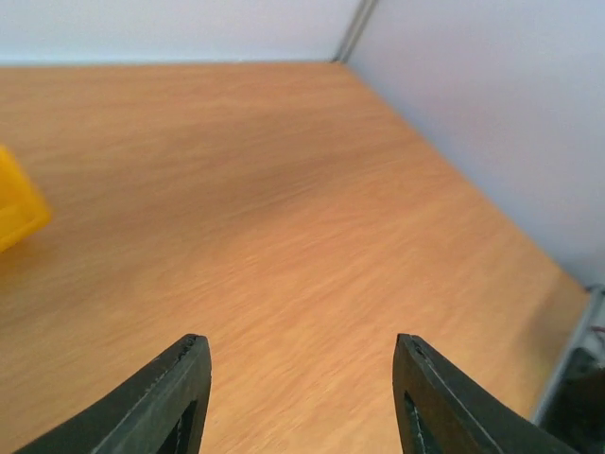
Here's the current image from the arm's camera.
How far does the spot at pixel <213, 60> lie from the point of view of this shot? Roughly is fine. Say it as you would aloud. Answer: sixty-nine centimetres
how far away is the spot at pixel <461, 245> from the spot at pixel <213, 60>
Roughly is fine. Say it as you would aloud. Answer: fifty-five centimetres
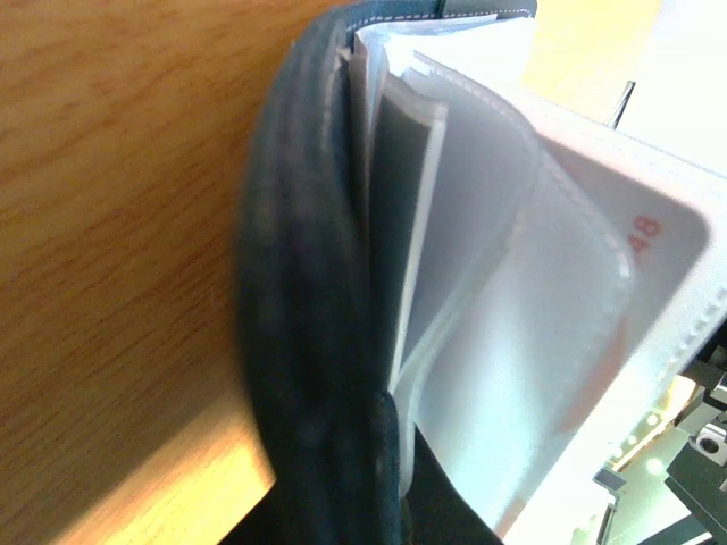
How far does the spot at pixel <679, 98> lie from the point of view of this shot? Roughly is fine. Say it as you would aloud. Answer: fifty-one centimetres
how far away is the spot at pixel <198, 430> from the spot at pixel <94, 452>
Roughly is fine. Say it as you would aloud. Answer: two centimetres
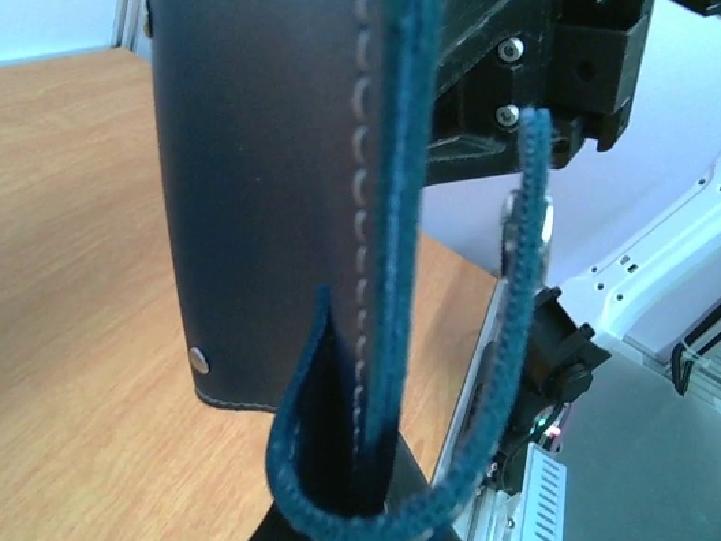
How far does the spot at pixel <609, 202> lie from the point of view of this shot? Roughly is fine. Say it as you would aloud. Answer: seventy-four centimetres
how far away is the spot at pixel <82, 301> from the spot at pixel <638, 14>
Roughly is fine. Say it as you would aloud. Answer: forty-six centimetres
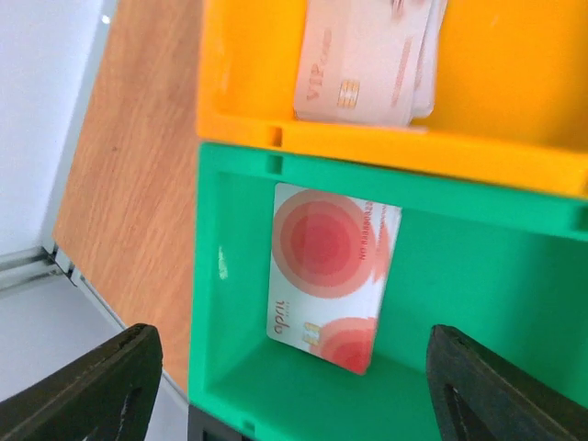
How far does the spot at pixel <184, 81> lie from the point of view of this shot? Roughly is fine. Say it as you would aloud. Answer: twenty-three centimetres
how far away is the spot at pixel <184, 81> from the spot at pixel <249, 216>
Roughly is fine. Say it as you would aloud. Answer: twelve centimetres
